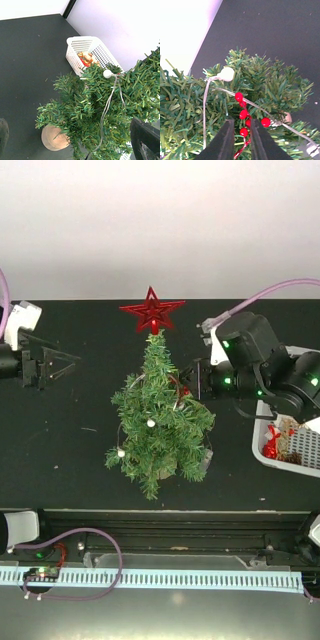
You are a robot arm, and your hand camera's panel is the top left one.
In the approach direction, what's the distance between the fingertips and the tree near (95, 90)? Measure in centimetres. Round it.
14
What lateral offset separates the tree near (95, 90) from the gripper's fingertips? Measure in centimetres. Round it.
5 to the right
